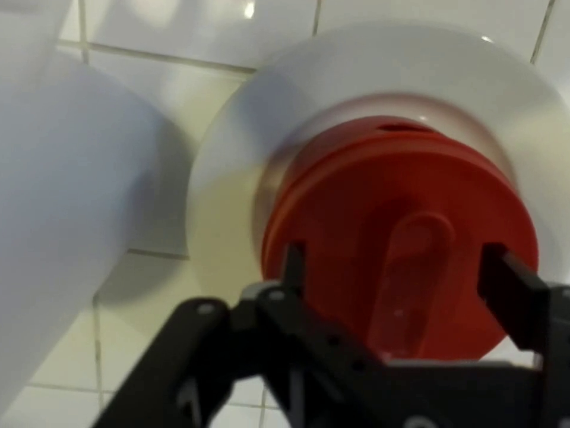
how far between the surface at (287, 290) and the surface at (504, 54)
In m, please. Digits only.
0.156

Between the surface at (139, 408) and the surface at (135, 330), what's the distance? In m, please. Digits only.
0.220

From where this photo was taken, how far away is the surface at (205, 90)? In m, please. Digits only.
0.227

Is the surface at (441, 345) less than 0.4 m out from the lens?
Yes.

Depth estimate for the surface at (237, 96), please. In m, please. Digits only.
0.208

Which is farther away in this picture, the surface at (139, 408) or the surface at (135, 330)?
surface at (135, 330)

Depth estimate for the surface at (287, 290), please. In m, please. Digits only.
0.124

